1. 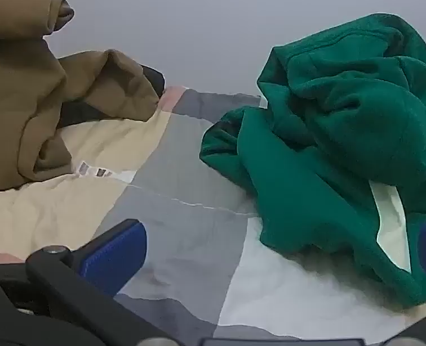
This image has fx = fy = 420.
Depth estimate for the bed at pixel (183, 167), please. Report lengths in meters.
0.658 m

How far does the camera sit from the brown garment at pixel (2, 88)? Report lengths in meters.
0.571 m

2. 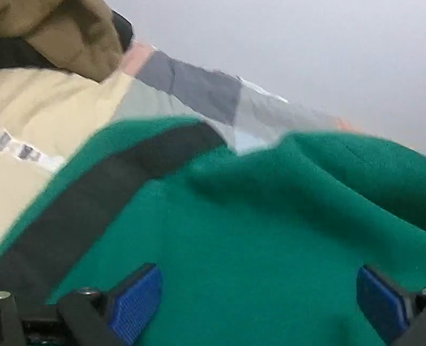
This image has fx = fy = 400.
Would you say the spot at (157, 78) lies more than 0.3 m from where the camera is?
yes

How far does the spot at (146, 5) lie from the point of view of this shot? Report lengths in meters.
1.505 m

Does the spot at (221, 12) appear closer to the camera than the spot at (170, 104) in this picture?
no

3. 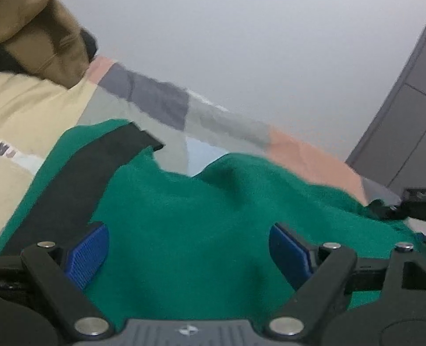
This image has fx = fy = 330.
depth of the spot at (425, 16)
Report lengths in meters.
1.459 m

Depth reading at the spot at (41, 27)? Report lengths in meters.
0.417 m

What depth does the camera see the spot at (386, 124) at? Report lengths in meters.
1.670 m

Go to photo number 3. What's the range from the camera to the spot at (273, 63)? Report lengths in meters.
1.579 m

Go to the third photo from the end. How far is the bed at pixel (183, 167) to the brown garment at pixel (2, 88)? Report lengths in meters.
0.309 m

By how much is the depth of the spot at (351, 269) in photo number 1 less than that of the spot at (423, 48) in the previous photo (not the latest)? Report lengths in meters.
1.065 m

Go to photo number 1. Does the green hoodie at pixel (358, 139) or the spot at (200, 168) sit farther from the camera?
the spot at (200, 168)

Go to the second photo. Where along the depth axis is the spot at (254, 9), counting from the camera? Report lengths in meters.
1.492 m

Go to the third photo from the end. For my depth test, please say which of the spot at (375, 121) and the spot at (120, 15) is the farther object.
the spot at (120, 15)

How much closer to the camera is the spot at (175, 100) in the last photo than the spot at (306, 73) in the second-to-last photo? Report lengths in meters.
0.999 m

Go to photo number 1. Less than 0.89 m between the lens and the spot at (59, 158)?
yes

